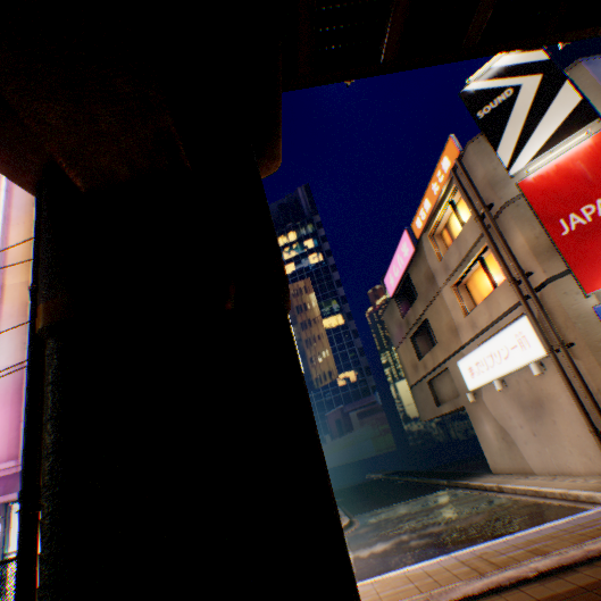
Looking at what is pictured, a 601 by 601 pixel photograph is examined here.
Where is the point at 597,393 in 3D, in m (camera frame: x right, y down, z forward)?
(8.59, 2.71, 10.35)

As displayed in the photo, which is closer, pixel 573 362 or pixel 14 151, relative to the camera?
pixel 14 151

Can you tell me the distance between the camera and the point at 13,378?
57.3 ft

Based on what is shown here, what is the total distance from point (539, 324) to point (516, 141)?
247 inches

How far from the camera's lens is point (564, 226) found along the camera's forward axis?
439 inches

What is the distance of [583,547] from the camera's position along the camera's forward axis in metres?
5.54

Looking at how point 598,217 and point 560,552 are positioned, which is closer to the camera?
point 560,552

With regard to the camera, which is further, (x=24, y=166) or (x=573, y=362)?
(x=573, y=362)

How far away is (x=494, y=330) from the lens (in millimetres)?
14543

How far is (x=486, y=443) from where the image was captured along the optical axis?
56.1 ft

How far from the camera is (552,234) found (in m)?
11.3

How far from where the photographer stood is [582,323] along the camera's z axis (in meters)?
10.5

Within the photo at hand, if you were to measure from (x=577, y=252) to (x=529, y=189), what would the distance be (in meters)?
2.62

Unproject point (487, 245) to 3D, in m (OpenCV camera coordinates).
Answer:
(7.18, -2.06, 13.83)

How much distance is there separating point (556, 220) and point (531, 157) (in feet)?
7.92

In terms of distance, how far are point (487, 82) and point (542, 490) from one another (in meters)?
14.1

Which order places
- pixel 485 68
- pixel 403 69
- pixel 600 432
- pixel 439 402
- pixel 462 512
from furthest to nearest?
pixel 439 402 → pixel 485 68 → pixel 462 512 → pixel 600 432 → pixel 403 69

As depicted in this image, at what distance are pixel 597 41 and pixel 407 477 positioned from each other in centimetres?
4430

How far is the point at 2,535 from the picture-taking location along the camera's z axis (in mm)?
14913

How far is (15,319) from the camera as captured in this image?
739 inches

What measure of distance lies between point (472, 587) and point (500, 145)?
1309 cm

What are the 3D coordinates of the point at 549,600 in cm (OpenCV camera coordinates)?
(312, 376, 443)

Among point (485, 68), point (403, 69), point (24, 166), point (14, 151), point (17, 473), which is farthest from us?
point (17, 473)
